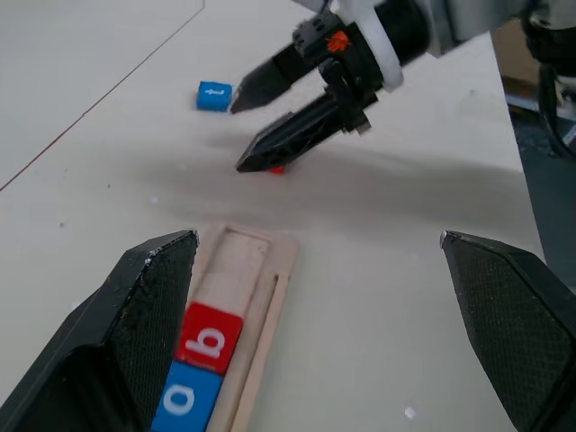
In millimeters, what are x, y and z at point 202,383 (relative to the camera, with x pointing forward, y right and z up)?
(174, -41, -82)

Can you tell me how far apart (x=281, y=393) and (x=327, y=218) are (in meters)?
0.12

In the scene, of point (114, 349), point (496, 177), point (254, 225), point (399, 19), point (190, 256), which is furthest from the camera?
point (496, 177)

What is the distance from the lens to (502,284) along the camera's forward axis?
0.245 feet

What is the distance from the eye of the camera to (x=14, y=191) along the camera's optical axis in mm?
238

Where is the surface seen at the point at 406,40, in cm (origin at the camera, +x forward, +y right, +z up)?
(20.4, 6.9, 10.3)

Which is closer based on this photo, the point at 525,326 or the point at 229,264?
the point at 525,326

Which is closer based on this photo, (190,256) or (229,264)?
(190,256)

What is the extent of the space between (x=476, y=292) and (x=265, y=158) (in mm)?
175

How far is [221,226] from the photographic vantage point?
0.774 ft

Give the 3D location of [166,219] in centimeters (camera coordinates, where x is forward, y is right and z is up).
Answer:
(23.7, -8.1, -0.1)

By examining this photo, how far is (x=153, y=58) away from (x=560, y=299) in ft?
1.26

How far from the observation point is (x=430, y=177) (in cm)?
29.9

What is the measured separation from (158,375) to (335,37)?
0.19 metres

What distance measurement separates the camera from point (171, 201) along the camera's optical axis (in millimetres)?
246

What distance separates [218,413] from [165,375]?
0.11m

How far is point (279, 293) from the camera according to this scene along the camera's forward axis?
0.701 ft

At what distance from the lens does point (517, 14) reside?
20.0cm

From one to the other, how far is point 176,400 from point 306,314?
83 millimetres

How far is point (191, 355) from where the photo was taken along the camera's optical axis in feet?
0.59

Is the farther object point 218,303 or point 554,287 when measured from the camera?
point 218,303

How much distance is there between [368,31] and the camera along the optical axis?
19.2cm

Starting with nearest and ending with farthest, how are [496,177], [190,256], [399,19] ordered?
[190,256]
[399,19]
[496,177]
